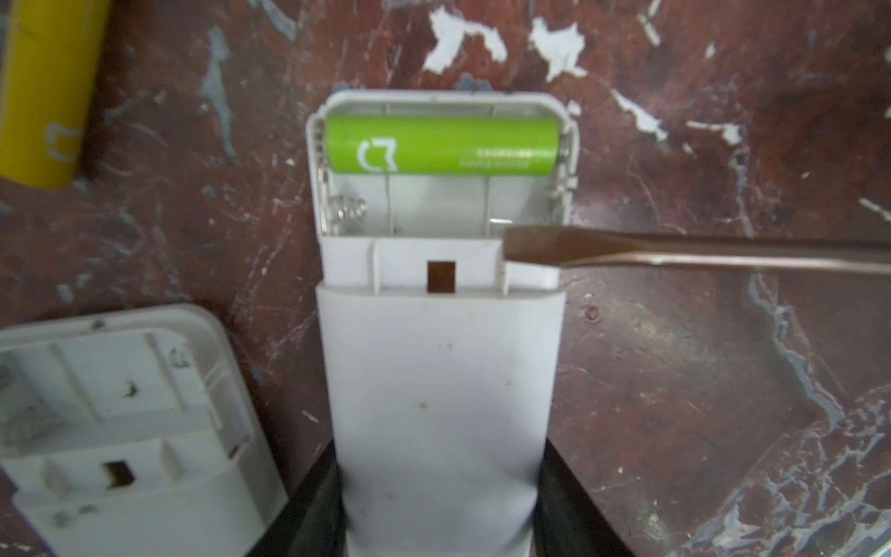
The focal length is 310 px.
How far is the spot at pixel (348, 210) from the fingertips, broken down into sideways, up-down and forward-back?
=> left: 1.9 cm; up: 7.0 cm; forward: 0.4 cm
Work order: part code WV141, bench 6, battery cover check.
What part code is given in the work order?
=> WV141
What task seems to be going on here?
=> Batteries are being changed or fitted in a white plastic device, with a flat metal tool held close to it.
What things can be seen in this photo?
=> Two white plastic devices, a green battery, a yellow battery, a flat-tipped metal tool and black gripper fingers
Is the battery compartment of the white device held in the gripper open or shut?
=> Open
